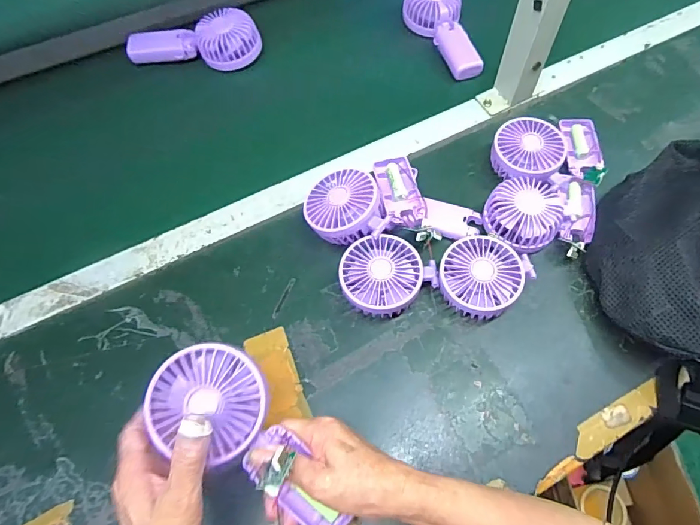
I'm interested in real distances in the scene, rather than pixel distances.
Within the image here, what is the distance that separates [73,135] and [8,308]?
0.36 meters

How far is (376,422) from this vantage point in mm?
415

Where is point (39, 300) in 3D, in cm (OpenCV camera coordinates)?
(-33.8, 4.4, 50.8)

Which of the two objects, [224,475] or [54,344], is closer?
[224,475]

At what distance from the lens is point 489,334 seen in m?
0.45

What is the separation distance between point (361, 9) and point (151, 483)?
31.45 inches

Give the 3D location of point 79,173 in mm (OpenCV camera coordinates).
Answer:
(-455, -149, 784)

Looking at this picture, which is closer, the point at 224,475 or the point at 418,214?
the point at 224,475

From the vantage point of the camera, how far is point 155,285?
0.51 meters

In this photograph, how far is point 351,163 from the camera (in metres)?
0.56

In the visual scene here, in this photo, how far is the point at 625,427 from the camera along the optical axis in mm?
391

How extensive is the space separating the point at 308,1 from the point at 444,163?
0.44 m

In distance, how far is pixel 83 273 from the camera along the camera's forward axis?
20.75 inches

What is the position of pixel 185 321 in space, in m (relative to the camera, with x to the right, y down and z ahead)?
(-0.175, 0.065, 0.482)

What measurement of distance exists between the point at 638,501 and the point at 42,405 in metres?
1.07

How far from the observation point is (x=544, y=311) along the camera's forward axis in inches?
17.97

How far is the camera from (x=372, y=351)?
0.45 m

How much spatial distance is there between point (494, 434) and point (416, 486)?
0.13 metres

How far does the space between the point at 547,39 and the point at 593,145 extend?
146mm

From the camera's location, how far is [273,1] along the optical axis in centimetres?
76.3

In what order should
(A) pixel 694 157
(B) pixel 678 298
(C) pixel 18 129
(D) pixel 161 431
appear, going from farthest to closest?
(C) pixel 18 129
(A) pixel 694 157
(B) pixel 678 298
(D) pixel 161 431

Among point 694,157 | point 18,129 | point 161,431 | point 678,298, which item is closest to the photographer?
point 161,431
